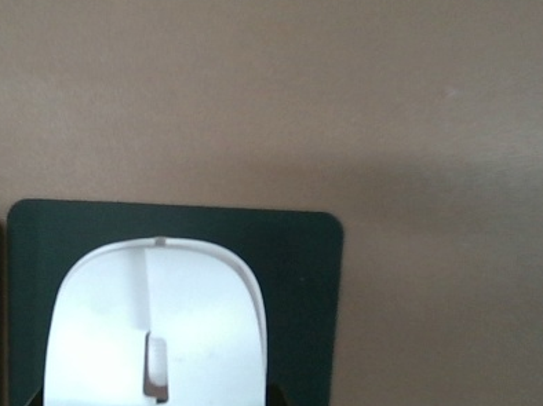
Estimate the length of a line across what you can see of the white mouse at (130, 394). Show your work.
True size ~ 5.4 cm
Edges: (43, 394), (263, 394)
Size in the image = 263 - 43 = 220 px
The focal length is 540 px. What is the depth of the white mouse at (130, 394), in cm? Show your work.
Distance from the camera = focal length * true size / size in the image = 540 * 5.4 / 220 = 13.3 cm
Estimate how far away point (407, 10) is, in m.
0.24
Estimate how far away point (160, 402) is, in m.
0.13
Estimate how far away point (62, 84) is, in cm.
25.3
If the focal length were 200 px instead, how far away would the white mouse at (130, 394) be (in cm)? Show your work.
Distance from the camera = focal length * true size / size in the image = 200 * 5.4 / 220 = 4.9 cm
